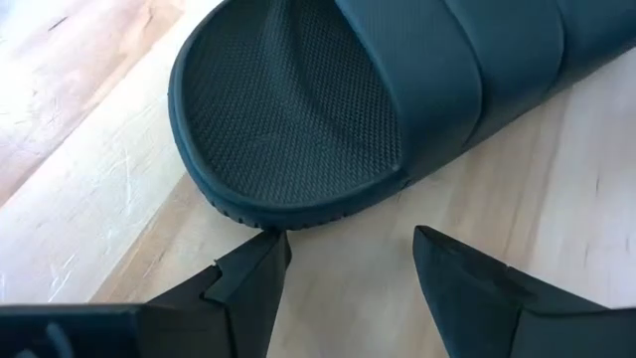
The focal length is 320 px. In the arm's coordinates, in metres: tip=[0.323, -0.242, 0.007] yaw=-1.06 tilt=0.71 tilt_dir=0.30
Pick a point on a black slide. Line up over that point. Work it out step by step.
Black slide: pixel (334, 94)
Where the gripper would land: (341, 244)
Gap right in the picture ≈ -0.006 m
Gap up in the picture ≈ 0.053 m
Picture right, in the arm's axes = (cos(yaw), sin(yaw)) = (cos(-1.06), sin(-1.06)) = (0.489, -0.872)
Picture up, in the arm's axes = (-sin(yaw), cos(yaw)) = (0.872, 0.489)
Move = gap right * picture right + gap up * picture up = -0.006 * (0.489, -0.872) + 0.053 * (0.872, 0.489) = (0.043, 0.031) m
Goal = tip + move = (0.323, -0.242) + (0.043, 0.031) = (0.366, -0.211) m
Distance to move = sqrt(0.043^2 + 0.031^2) = 0.053 m
Lined up before the move (within 0.02 m)? 0.053 >= 0.02, so no
